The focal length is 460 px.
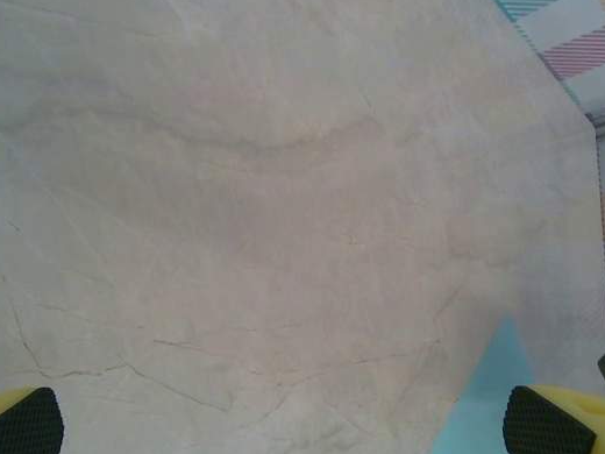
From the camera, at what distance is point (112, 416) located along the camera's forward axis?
0.192 metres

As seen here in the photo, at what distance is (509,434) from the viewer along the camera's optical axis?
0.305ft

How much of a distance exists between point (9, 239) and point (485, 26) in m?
0.547

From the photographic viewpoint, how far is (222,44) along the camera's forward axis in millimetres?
266

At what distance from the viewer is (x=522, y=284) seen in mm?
510

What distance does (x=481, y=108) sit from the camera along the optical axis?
502 millimetres

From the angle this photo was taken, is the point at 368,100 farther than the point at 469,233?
No

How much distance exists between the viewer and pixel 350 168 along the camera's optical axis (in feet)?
1.087

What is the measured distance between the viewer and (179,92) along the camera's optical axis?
9.48 inches

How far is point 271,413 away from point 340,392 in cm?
5.8

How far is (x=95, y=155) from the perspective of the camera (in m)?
0.204

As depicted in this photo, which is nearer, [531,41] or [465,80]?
[465,80]

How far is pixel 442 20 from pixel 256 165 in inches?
12.21

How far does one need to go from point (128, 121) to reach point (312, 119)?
131mm

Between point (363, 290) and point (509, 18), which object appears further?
point (509, 18)

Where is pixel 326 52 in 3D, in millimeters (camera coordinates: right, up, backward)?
(17, 125, -332)

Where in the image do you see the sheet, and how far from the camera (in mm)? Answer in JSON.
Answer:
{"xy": [485, 433], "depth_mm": 410}

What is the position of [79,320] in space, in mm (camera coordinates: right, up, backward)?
(-95, -40, -189)
